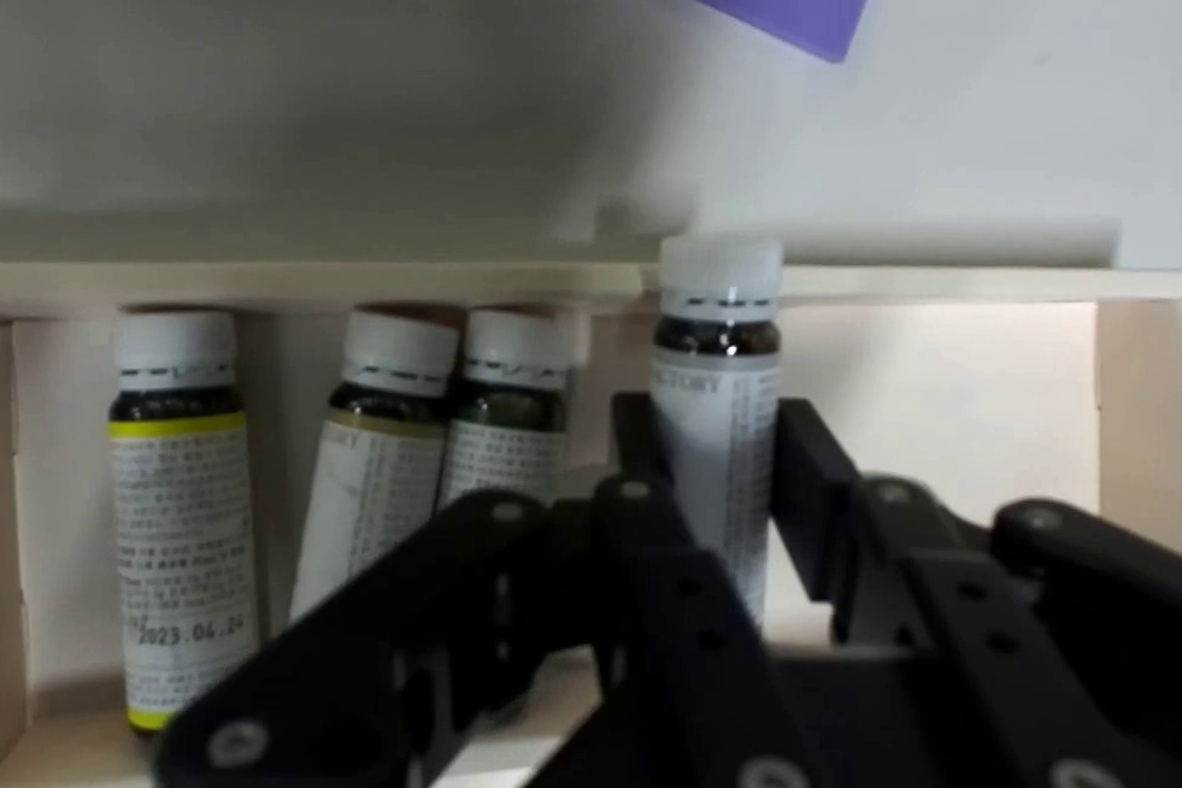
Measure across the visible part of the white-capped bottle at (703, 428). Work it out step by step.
Actual span ≈ 2.0 cm
Opposite edges: (658, 425), (772, 433)
Apparent span = √((772 − 658)² + (433 − 425)²) = 114 px
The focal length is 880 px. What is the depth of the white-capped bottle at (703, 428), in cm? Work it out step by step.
Distance = focal length × actual span / apparent span = 880 × 2.0 / 114 = 15.4 cm
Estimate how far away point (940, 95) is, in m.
0.211
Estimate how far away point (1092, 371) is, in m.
0.219
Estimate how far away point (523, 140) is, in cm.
19.3
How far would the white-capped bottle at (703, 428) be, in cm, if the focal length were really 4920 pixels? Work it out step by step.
Distance = focal length × actual span / apparent span = 4920 × 2.0 / 114 = 86.3 cm
